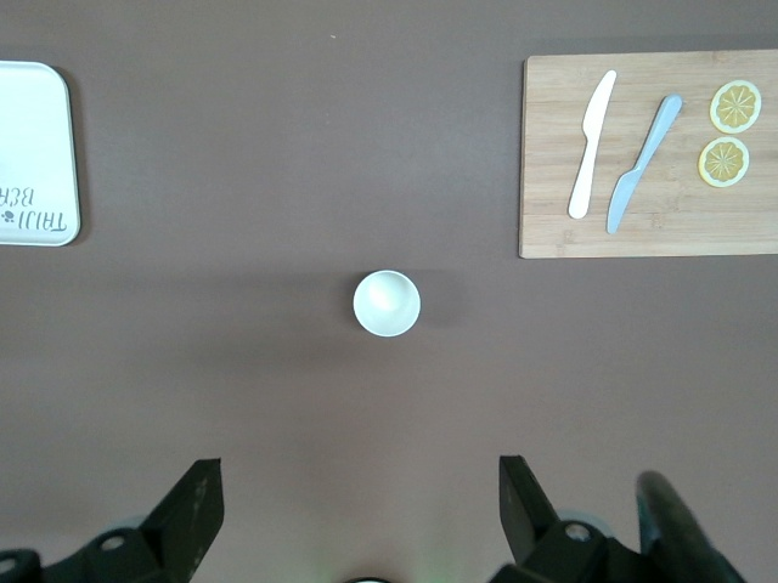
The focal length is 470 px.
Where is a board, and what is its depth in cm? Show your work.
Location: (547, 158)
Edges: (646, 54), (650, 256)
Apparent span = √((650 − 646)² + (256 − 54)²) = 202 px
Actual span ≈ 23.9 cm
Distance from the camera = focal length × actual span / apparent span = 470 × 23.9 / 202 = 55.6 cm
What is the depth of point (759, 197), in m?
0.573
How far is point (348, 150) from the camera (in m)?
0.582
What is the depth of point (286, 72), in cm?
56.6
